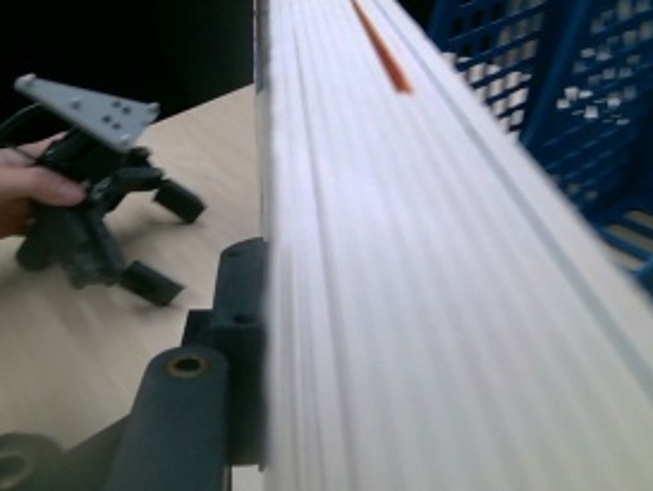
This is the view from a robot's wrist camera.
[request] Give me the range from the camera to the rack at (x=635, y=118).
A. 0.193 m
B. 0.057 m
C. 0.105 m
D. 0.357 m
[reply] D
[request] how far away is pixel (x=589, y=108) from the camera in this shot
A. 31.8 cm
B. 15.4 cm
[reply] A
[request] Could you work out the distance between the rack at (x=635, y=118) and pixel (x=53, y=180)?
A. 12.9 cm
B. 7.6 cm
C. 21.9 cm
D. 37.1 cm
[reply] D
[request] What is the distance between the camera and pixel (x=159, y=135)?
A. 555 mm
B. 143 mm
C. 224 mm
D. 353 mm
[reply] A
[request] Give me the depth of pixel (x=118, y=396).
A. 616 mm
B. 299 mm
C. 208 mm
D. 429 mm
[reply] B
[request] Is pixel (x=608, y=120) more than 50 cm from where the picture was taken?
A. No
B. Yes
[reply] A
